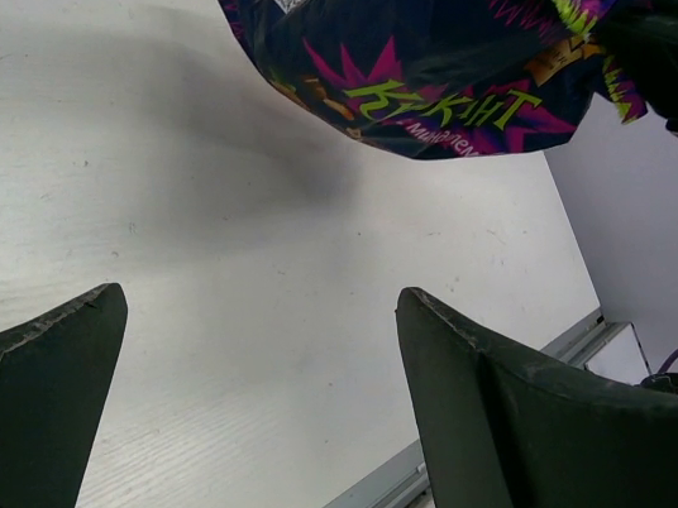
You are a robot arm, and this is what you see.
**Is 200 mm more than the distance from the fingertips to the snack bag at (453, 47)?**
yes

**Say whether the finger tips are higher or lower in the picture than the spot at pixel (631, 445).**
higher

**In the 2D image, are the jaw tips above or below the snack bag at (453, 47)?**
below

